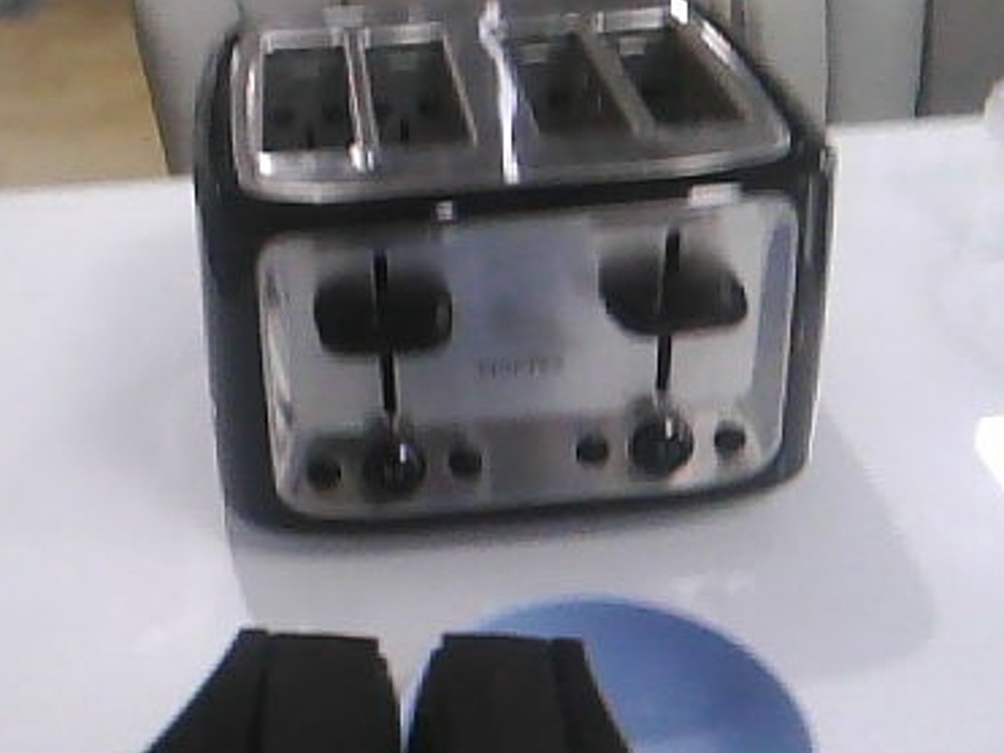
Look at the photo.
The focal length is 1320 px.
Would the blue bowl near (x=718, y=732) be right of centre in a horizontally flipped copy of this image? No
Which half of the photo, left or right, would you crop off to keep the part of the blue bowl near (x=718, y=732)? Left
